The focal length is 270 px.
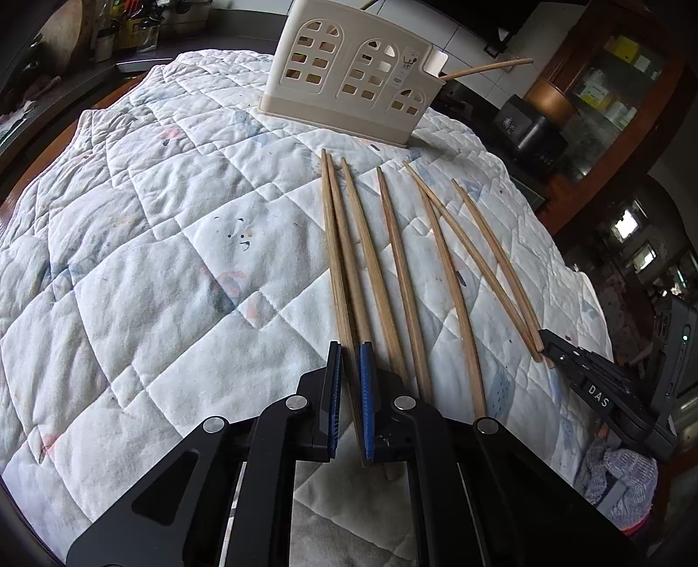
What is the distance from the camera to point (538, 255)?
0.321m

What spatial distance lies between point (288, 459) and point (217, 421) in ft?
0.081

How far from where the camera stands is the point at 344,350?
13.2cm

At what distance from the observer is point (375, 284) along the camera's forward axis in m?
0.163

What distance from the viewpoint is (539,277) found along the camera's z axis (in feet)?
0.924

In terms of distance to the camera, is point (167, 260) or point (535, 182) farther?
point (535, 182)

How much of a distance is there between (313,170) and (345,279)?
10.9 centimetres

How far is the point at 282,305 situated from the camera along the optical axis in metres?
0.136

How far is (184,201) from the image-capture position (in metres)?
0.144

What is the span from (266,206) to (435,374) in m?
0.149

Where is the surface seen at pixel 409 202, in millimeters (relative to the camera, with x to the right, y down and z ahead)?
(53, -74, 238)

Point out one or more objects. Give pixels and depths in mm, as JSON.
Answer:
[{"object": "quilted table", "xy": [153, 262], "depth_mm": 115}, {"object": "caddy", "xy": [349, 79], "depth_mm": 221}]

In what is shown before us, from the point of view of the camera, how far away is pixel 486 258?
9.55 inches

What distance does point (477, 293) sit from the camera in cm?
20.5

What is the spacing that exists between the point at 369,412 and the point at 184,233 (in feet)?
0.448

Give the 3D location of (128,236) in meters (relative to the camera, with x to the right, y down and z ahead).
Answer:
(-0.131, -0.027, 0.115)

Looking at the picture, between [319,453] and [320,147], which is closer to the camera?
[319,453]

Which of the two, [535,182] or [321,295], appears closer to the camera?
[321,295]
